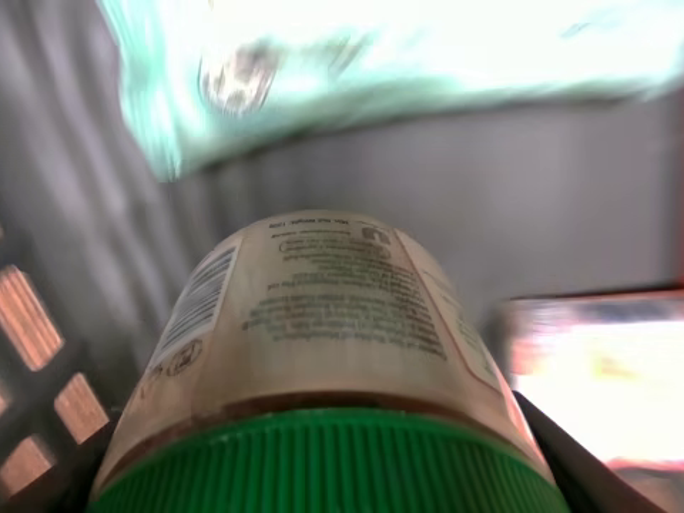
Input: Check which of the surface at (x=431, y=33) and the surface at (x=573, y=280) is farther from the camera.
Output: the surface at (x=573, y=280)
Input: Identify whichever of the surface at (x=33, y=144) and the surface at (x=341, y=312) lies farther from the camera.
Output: the surface at (x=33, y=144)
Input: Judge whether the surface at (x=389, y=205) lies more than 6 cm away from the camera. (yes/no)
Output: yes
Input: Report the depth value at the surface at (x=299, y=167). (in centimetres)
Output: around 12.6 cm
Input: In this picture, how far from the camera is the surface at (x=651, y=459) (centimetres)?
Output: around 13.9 cm
